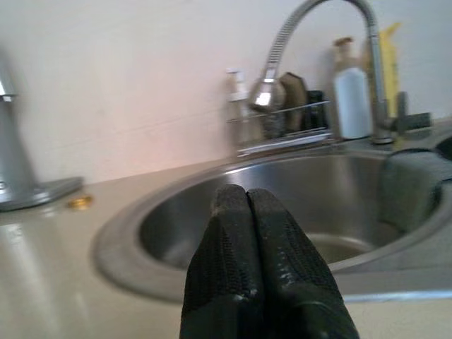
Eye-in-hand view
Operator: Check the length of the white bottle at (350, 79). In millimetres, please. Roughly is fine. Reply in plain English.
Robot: That's around 189 millimeters.
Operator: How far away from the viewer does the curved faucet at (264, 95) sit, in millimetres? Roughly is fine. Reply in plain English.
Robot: Roughly 407 millimeters from the viewpoint.
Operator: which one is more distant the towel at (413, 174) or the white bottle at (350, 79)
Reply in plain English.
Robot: My answer is the white bottle.
